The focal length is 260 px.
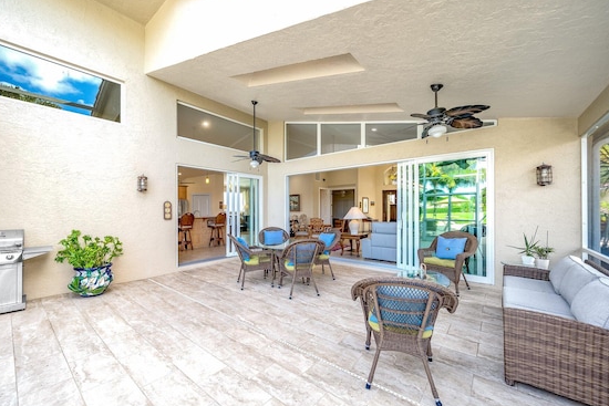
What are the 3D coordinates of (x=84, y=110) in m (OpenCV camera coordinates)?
(-3.73, -1.57, 4.18)

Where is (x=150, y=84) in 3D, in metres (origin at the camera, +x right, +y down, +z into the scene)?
(-3.05, -2.32, 4.93)

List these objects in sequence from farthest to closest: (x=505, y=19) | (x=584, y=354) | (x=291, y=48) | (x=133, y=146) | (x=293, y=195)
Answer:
(x=293, y=195)
(x=133, y=146)
(x=291, y=48)
(x=505, y=19)
(x=584, y=354)

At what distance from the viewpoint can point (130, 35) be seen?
15.4 ft

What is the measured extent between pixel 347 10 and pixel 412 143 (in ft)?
11.9

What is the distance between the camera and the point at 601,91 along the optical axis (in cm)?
349

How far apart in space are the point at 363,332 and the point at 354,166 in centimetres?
417

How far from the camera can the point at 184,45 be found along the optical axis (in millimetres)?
4021

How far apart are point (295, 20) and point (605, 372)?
3.84m

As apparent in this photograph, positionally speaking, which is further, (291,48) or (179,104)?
(179,104)

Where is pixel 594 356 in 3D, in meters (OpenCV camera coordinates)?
(1.91, 1.03, 1.87)

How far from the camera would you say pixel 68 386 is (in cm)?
190

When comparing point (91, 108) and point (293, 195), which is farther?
point (293, 195)

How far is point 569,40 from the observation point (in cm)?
255

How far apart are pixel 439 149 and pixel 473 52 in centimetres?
263

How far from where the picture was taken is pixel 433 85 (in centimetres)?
374

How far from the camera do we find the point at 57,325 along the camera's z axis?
2865 mm

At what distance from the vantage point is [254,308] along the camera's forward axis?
11.5 ft

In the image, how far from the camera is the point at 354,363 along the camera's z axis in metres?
2.33

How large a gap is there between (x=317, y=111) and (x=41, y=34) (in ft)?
15.7

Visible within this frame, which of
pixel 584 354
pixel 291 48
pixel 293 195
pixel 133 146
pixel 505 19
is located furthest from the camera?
pixel 293 195

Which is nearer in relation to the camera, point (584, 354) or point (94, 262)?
point (584, 354)

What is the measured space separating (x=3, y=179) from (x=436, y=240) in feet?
22.7
